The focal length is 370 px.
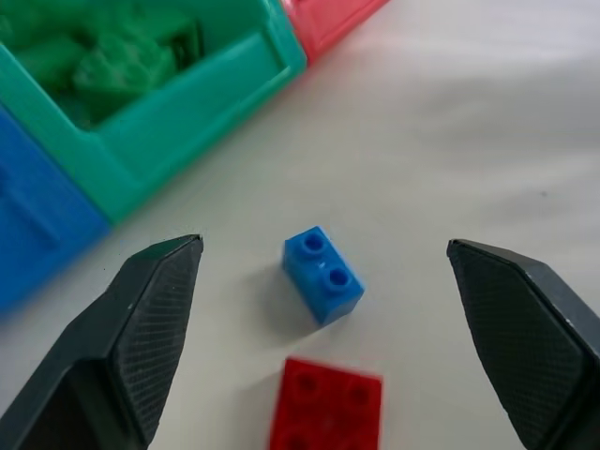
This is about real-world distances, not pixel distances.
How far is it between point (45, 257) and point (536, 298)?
0.132 meters

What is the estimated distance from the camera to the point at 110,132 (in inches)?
5.11

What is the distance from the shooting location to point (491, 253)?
8.5 centimetres

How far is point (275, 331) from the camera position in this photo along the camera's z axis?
14.5 centimetres

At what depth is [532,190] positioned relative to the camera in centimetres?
19.1

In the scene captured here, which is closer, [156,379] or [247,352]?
[156,379]

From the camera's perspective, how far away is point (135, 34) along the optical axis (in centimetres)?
17.4

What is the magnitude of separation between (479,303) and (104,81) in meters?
0.170

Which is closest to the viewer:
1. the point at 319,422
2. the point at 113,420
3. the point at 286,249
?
the point at 113,420

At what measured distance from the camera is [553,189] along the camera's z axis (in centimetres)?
19.3

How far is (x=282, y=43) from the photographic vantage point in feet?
0.598

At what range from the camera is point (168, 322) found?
0.076 meters

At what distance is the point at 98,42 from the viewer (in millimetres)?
173

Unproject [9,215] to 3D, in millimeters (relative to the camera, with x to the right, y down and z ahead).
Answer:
(-88, -3, 111)

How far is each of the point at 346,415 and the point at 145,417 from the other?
6.5cm

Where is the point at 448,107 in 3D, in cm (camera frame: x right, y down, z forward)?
(9.0, -7.2, 22.4)

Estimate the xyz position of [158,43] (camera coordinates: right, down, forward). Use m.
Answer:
(-0.067, -0.087, 0.175)

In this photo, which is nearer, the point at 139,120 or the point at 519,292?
the point at 519,292

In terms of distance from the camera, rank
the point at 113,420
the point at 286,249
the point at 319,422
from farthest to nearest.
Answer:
the point at 286,249, the point at 319,422, the point at 113,420

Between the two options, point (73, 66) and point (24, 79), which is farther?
point (73, 66)

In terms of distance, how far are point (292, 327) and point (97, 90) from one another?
0.133m

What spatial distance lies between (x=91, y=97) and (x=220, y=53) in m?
0.062

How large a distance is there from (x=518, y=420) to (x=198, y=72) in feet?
0.510
